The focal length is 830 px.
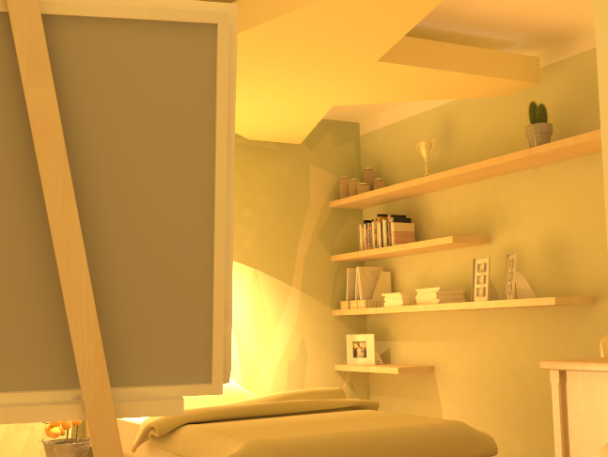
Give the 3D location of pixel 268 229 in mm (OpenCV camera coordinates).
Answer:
(-255, 11, 5924)

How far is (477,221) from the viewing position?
5.30 m

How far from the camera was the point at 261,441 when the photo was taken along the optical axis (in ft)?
10.3

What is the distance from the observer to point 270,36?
12.3ft

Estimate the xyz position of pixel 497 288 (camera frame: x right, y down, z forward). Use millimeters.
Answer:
(1173, 365, 5132)

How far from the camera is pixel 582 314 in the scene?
4.59 metres

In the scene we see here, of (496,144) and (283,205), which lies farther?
(283,205)

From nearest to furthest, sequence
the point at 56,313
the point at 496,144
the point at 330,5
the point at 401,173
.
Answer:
the point at 56,313 → the point at 330,5 → the point at 496,144 → the point at 401,173

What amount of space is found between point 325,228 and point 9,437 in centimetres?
265

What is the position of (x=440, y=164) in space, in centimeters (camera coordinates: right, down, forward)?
(90, -42, 563)

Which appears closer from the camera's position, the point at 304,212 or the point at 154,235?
the point at 154,235

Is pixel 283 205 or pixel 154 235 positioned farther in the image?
pixel 283 205

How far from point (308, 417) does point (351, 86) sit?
1.82 metres

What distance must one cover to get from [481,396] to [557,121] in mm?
1717

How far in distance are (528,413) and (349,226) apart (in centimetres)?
203

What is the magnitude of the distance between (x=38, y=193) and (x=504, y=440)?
4.18m

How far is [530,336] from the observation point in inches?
193

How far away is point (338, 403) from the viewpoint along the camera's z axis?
13.9 ft

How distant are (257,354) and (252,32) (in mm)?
2694

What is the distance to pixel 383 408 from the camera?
605 centimetres

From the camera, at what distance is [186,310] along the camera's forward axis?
60.4 inches

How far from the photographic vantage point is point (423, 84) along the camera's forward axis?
4617mm

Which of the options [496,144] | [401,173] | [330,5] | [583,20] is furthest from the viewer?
[401,173]
